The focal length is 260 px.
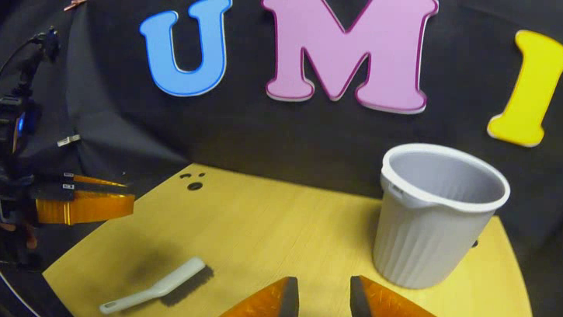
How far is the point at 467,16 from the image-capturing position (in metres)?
0.283

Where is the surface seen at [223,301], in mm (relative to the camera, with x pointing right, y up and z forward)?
(-102, -248, 324)

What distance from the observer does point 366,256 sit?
39.0 centimetres

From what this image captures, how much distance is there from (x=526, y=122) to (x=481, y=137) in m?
0.120

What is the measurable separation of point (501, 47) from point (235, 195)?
70.9 cm

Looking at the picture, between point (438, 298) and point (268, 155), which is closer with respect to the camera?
point (438, 298)

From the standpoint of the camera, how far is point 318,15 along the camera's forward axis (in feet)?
1.328

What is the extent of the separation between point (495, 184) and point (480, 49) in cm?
29.2

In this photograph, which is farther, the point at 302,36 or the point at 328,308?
the point at 302,36

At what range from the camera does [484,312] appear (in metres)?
0.209

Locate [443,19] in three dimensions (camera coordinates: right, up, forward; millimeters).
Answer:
(273, 296, 311)

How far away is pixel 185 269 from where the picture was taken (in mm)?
327

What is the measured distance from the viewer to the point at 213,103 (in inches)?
24.82

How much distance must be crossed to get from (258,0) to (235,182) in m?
0.524

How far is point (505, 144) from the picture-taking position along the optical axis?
38.0cm

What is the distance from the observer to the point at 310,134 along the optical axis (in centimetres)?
58.0

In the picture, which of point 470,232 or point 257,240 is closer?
point 470,232
